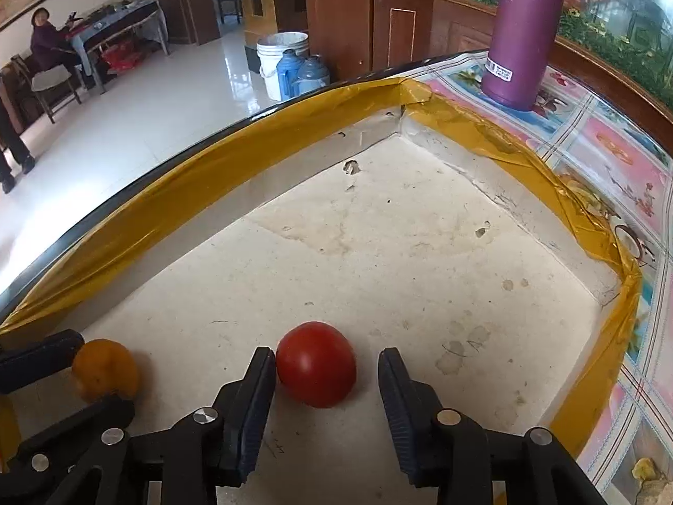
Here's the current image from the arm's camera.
### If I want to set a napkin beside the red tomato @ 315,358 on the side facing the orange @ 105,368, which side of the red tomato @ 315,358 is that in the image, right or left?
A) left B) right
A

### In a frame centered on the orange @ 105,368 with image x pointing right, is the x coordinate of the red tomato @ 315,358 negative or positive?
A) positive B) negative
A

